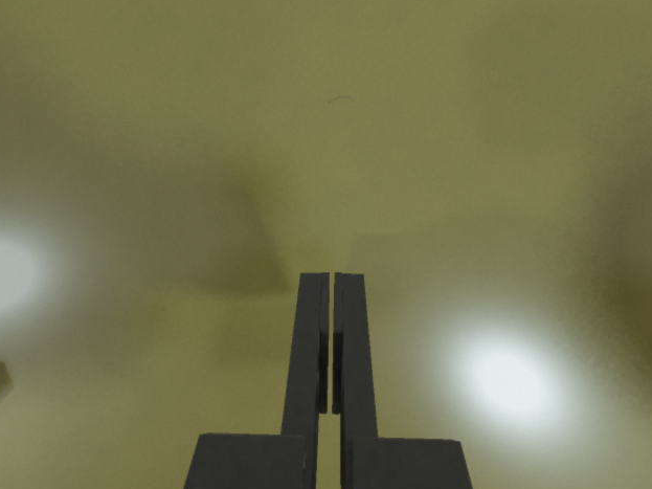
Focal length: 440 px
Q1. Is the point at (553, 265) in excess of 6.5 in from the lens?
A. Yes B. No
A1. B

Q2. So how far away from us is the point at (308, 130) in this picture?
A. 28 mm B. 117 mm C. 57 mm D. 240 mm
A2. B

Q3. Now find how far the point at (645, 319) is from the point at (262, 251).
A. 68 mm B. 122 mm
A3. B

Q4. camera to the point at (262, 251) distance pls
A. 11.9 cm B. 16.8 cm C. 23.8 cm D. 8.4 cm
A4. A

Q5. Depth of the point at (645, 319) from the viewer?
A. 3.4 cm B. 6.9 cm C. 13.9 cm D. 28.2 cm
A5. C

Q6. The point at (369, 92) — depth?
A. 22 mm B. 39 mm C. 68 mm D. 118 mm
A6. D

